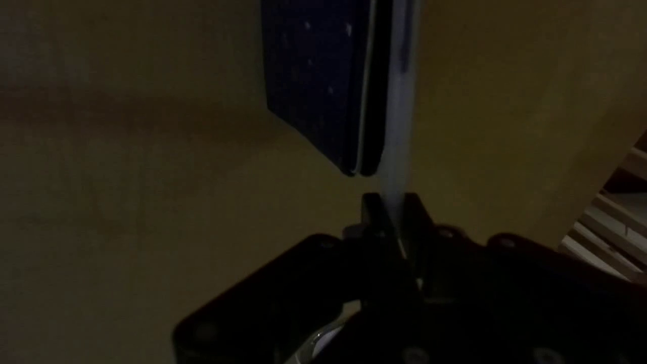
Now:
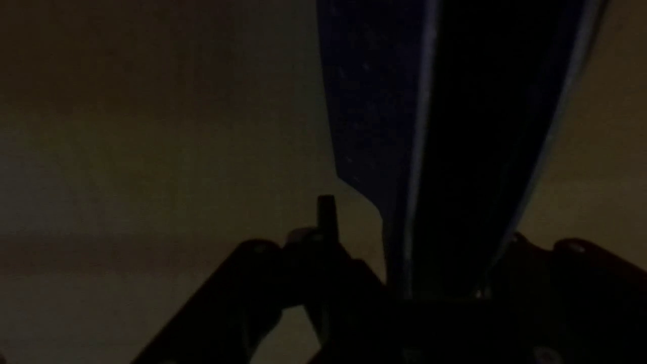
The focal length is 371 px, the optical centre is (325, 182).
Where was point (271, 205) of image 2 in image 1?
[223, 64]
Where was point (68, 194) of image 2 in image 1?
[24, 29]
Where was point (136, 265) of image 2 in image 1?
[90, 123]
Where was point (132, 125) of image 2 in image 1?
out of view
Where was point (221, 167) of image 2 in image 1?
[178, 16]
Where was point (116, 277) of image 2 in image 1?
[68, 137]
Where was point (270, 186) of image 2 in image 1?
[223, 42]
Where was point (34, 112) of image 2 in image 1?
out of view
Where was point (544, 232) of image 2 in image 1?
[451, 116]
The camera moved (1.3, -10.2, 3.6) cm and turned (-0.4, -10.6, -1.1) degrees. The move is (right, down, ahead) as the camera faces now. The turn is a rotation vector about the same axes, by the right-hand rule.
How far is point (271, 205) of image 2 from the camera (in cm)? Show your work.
Same point in image 1: (223, 64)
Lens distortion: small
Without the rotation = (223, 64) rotated by (0.4, 10.6, 1.1) degrees = (296, 64)
Shift in y = 64 - 205 = -141 px
Pixels from centre = 64 - 182 = -118 px
Depth = (focal length * move down - pixels from centre * move ahead) / shift = (371 * (-10.2) - (-118) * 3.6) / (-141) = (-3784.2 - (-424.8)) / (-141) = -3359.4 / (-141) = 23.8 cm
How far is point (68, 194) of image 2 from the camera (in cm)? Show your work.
Same point in image 1: (24, 29)
Lens distortion: small
Without the rotation = (24, 29) rotated by (0.4, 10.6, 1.1) degrees = (126, 39)
Shift in y = 39 - 194 = -155 px
Pixels from centre = 39 - 182 = -143 px
Depth = (focal length * move down - pixels from centre * move ahead) / shift = (371 * (-10.2) - (-143) * 3.6) / (-155) = (-3784.2 - (-514.8)) / (-155) = -3269.4 / (-155) = 21.1 cm
